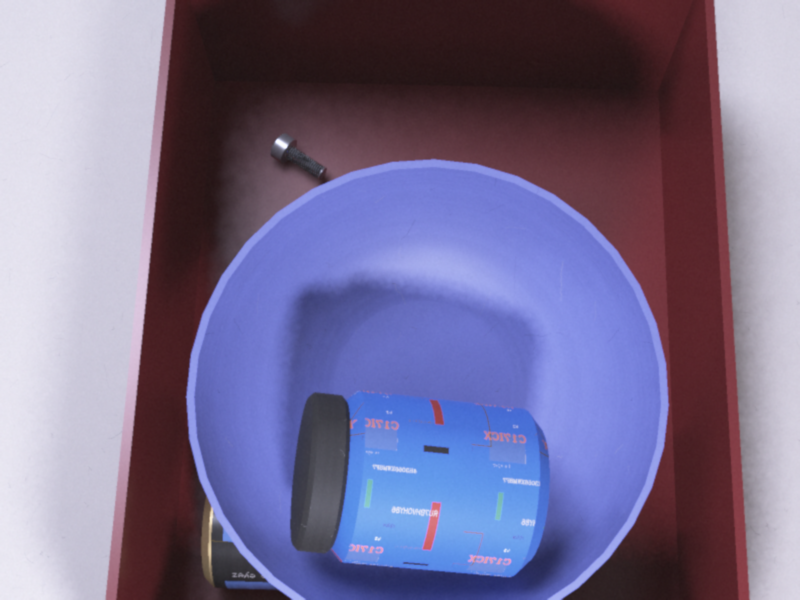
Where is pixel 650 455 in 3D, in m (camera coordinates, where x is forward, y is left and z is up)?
(0.520, -0.103, -0.064)

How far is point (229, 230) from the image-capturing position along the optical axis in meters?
0.69

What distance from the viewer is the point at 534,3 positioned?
25.02 inches

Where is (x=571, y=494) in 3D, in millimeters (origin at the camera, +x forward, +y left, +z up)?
(549, -74, -84)

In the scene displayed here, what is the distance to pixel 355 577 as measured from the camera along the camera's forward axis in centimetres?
54.0

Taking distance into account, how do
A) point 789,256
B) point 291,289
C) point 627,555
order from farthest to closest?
point 789,256
point 627,555
point 291,289

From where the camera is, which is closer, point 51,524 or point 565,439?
point 565,439

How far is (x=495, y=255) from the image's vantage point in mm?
554

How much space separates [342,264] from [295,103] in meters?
0.19

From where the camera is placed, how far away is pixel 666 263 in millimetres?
680

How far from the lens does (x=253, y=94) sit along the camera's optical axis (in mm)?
718

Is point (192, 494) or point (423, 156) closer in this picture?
point (192, 494)

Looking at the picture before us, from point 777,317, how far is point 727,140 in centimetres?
10.6

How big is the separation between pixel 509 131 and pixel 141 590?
320mm

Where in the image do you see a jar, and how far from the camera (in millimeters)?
[419,483], 487 millimeters

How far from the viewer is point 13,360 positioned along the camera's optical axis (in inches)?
26.44

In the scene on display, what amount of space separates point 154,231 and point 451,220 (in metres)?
0.13

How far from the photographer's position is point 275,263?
53.4 cm
